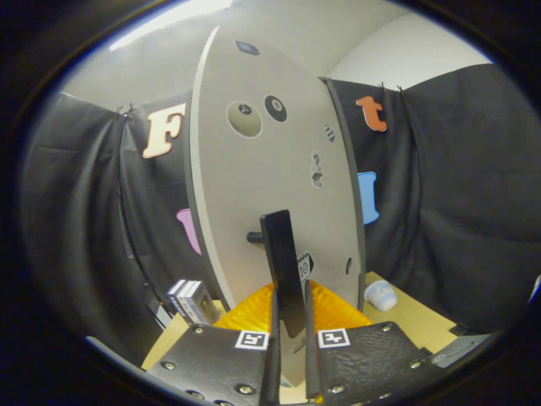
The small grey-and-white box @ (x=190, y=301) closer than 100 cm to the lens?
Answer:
Yes
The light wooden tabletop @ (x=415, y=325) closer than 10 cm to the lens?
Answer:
No
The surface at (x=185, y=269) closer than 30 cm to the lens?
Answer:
No
